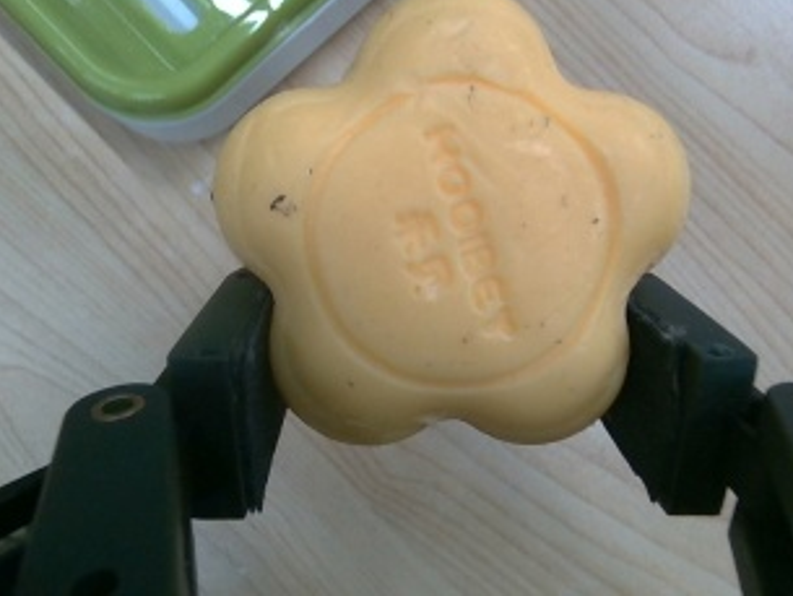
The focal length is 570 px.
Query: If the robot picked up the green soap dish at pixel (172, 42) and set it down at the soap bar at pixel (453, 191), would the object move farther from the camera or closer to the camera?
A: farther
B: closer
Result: B
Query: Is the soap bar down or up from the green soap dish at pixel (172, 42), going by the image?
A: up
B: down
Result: B
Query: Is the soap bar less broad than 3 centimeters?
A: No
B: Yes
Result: A
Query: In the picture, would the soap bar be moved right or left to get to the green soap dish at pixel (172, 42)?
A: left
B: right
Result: A
